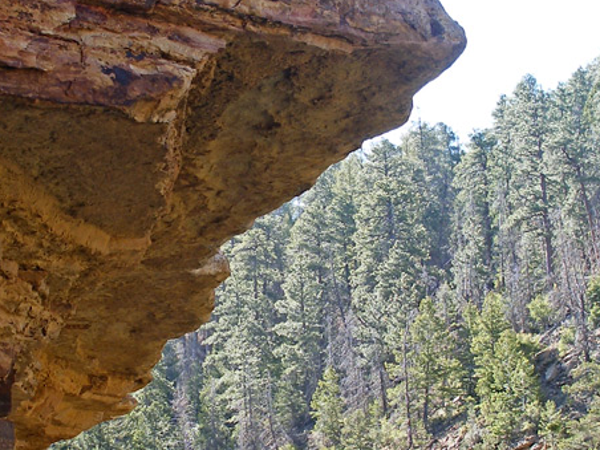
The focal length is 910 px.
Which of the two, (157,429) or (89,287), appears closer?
(89,287)

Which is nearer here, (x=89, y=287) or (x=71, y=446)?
(x=89, y=287)

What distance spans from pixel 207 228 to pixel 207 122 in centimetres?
211

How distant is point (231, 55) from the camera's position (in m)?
8.72

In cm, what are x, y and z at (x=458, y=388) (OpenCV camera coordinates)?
(756, 790, 4447)

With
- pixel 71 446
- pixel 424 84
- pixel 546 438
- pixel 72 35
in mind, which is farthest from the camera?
pixel 71 446

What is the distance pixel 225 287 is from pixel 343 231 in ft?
32.6

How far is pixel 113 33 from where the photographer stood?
816 centimetres

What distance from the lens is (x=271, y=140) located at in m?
9.73

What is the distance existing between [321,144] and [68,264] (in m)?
3.29

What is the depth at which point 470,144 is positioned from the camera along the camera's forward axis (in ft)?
248

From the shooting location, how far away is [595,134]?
62339mm

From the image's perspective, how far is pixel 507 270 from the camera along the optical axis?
56772mm

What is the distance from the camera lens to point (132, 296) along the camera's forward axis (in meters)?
12.5

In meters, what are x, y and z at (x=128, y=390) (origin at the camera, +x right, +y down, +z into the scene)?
(-2.94, 2.83, 15.22)

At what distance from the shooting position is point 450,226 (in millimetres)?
68156

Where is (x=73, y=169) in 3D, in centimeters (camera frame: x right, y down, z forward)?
(-228, -56, 911)

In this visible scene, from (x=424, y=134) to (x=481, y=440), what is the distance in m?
39.6

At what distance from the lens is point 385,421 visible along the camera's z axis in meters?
44.2

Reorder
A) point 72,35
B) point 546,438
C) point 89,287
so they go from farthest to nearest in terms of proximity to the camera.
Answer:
point 546,438
point 89,287
point 72,35

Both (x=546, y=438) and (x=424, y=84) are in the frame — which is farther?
(x=546, y=438)

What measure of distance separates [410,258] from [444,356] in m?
11.8

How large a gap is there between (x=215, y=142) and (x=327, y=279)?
49.3 meters
